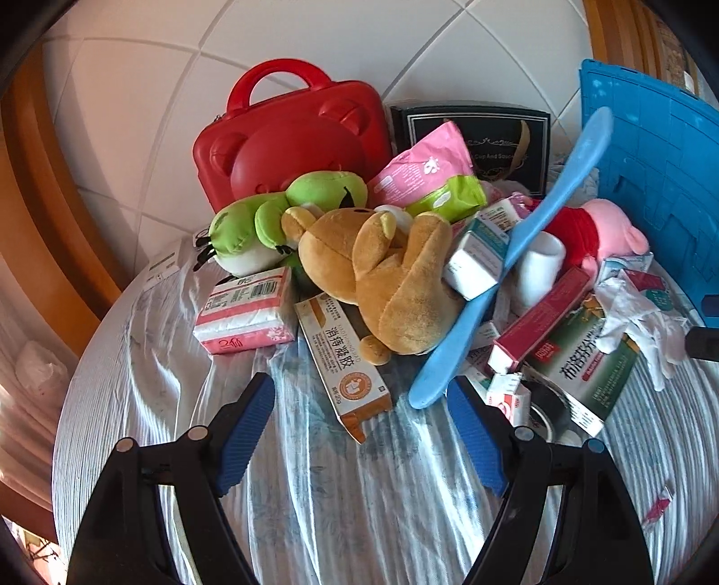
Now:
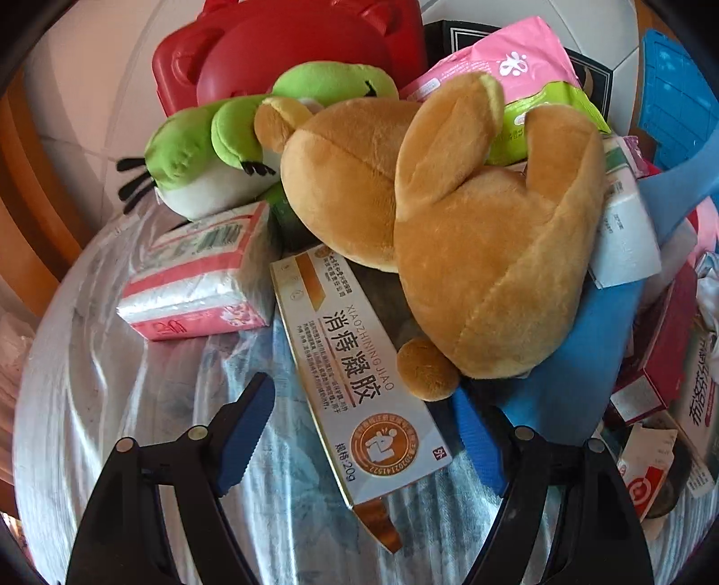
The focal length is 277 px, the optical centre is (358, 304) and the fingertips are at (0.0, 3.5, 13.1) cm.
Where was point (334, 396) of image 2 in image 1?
[331, 366]
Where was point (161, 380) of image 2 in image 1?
[226, 374]
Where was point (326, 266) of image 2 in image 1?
[326, 304]
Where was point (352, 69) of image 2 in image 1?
[335, 178]
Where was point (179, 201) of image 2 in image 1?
[231, 264]
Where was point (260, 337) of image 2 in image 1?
[290, 346]
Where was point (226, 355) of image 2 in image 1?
[269, 357]
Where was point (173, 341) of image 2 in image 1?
[231, 353]
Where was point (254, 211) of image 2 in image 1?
[282, 273]
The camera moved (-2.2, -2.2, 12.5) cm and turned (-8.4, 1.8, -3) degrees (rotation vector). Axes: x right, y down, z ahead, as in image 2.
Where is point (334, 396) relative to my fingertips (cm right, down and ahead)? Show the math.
In image 1: (331, 366)
Lens distortion: small
Without the rotation = (331, 366) rotated by (8.4, -1.8, 3) degrees = (321, 323)
Disparity in y = 323 − 396 = -73 px
Pixels from centre = 323 − 304 = 19 px
Depth = (focal length × move down − pixels from centre × move ahead) / disparity = (277 × (-2.2) − 19 × 12.5) / (-73) = (-609.4 − 237.5) / (-73) = -846.9 / (-73) = 11.6 cm
Right of the camera = (x − centre x) × depth / focal length = (334 − 358) × 11.6 / 277 = -1.0 cm
Down from the camera = (y − centre y) × depth / focal length = (396 − 304) × 11.6 / 277 = 3.9 cm
From the fingertips = (right, down, depth) − fingertips = (-1.0, 3.9, 11.6) − (0.0, 3.5, 13.1) = (-1.0, 0.4, -1.5) cm
Between the fingers? yes
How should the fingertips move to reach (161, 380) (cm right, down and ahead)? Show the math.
In image 1: (226, 374)
Lens distortion: too large to triangulate
Estimated depth ≈ 15.1 cm
Right of the camera ≈ -13.7 cm
Down from the camera ≈ 5.2 cm
From the fingertips = (right, down, depth) − fingertips = (-13.7, 5.2, 15.1) − (0.0, 3.5, 13.1) = (-13.7, 1.7, 2.0) cm
Between the fingers? no
